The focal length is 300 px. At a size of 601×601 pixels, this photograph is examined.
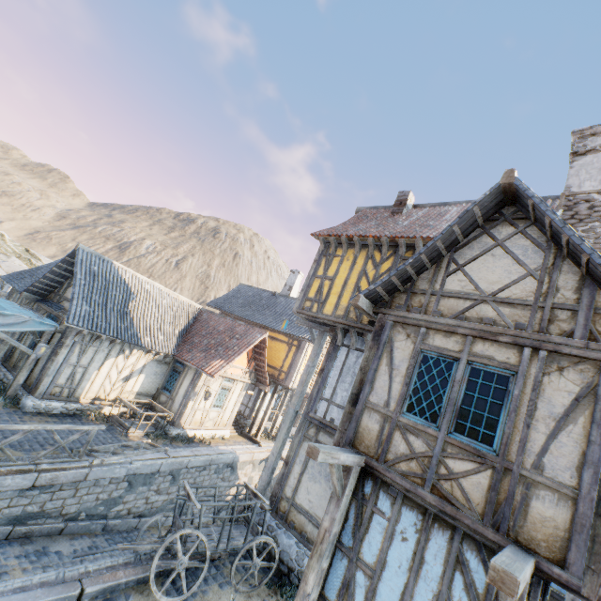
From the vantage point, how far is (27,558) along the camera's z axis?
7.54 meters

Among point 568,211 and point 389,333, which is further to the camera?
point 568,211

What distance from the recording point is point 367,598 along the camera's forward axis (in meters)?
4.96

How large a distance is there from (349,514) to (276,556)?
3166mm

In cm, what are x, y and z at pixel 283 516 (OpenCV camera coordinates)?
(-50, 616, 859)

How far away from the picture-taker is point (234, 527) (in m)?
7.98

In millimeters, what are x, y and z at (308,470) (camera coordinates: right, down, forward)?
(233, 4972, 8766)

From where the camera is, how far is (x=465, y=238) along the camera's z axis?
252 inches

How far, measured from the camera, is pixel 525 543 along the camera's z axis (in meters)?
4.02

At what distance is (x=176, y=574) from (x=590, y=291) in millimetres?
9791

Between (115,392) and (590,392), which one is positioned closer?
(590,392)

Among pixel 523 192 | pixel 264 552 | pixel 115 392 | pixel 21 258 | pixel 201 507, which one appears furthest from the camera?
pixel 21 258

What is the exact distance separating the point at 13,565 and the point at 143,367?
8.22 m

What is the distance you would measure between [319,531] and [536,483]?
11.7 ft

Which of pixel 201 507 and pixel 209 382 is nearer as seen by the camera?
pixel 201 507

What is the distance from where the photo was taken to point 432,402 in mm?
5449

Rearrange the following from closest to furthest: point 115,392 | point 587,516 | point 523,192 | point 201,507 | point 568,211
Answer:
point 587,516 < point 523,192 < point 201,507 < point 568,211 < point 115,392

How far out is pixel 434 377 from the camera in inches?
221

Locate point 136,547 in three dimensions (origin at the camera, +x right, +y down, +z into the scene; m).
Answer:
(-3.59, 5.40, 6.58)

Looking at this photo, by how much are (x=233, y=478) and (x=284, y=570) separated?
29.0 ft

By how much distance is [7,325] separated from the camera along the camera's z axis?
10516 mm

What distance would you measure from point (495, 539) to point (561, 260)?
4466mm

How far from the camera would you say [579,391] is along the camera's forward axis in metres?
4.29
